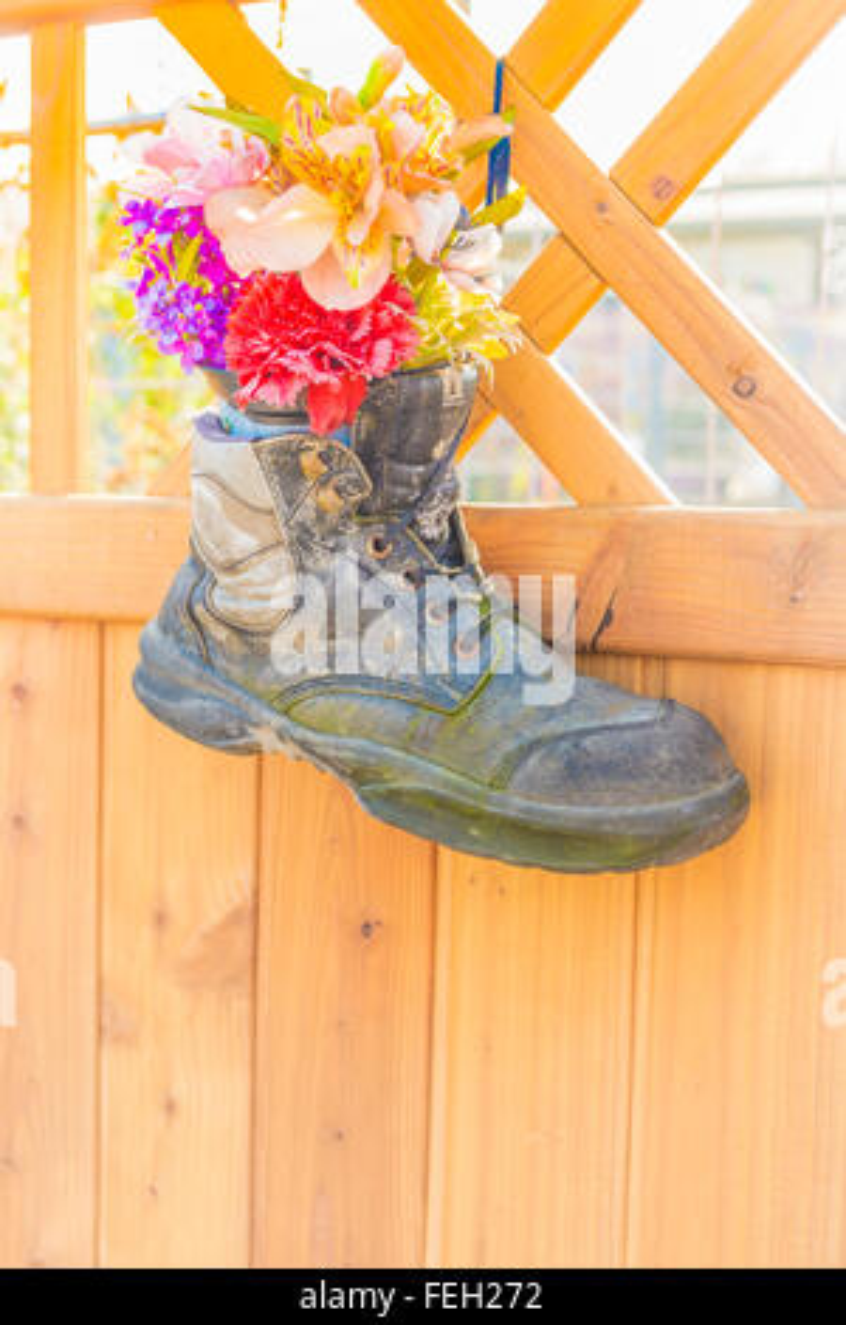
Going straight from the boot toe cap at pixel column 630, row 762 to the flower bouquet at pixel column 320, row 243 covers 27.9 cm.
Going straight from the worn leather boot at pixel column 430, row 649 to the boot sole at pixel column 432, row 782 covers 6.6 cm.
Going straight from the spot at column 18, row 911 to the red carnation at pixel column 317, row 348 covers 47.8 cm.
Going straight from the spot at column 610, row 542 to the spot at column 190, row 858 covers 32.3 cm.
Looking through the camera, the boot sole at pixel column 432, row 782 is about 95.7 cm away.
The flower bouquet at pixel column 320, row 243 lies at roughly 92.0 cm from the camera.
